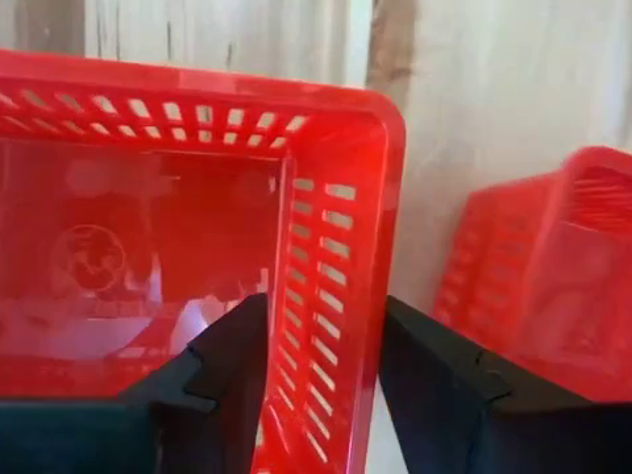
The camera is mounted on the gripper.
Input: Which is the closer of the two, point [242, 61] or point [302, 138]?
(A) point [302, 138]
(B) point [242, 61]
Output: A
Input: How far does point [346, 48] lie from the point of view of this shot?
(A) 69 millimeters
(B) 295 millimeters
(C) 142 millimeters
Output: C
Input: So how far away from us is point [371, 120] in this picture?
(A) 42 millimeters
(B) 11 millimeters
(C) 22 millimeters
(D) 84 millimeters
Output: D
